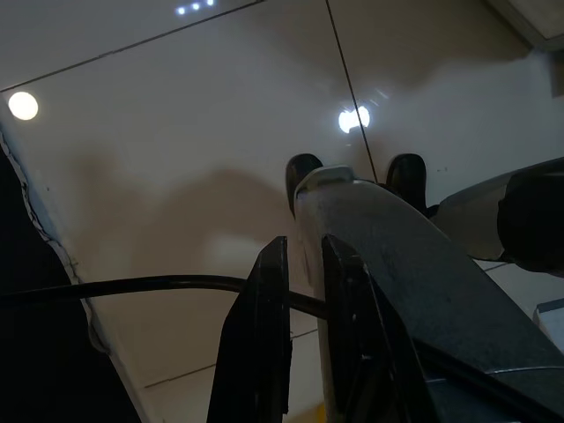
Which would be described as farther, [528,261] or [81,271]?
[81,271]

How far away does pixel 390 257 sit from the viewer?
0.447ft

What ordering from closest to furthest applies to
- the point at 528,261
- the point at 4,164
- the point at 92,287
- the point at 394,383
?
1. the point at 394,383
2. the point at 92,287
3. the point at 528,261
4. the point at 4,164

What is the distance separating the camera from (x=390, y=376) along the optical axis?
65 mm

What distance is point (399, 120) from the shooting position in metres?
0.599

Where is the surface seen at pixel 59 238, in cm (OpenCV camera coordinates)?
(-36.2, 4.3, 56.7)

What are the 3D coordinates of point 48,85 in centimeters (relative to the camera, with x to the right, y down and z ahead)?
(-36.0, -19.4, 53.5)

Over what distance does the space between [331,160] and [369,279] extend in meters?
0.528

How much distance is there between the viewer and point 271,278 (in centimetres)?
8.7

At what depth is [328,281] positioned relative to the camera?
0.324 ft

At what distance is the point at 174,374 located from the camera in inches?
25.00

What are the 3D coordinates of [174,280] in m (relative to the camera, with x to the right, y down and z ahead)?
(-0.047, 0.030, 0.153)

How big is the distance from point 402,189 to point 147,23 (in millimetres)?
480

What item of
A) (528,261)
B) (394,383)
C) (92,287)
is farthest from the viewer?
(528,261)

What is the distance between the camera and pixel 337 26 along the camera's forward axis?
559mm

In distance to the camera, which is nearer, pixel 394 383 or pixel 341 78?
pixel 394 383

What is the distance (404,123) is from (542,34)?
22.4 cm

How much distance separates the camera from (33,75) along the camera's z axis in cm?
53.1

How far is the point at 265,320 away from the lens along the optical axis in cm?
7.6

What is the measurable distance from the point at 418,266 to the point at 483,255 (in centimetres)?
26.0

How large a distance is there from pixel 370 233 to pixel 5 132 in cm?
61.6

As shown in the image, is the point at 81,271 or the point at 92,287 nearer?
the point at 92,287
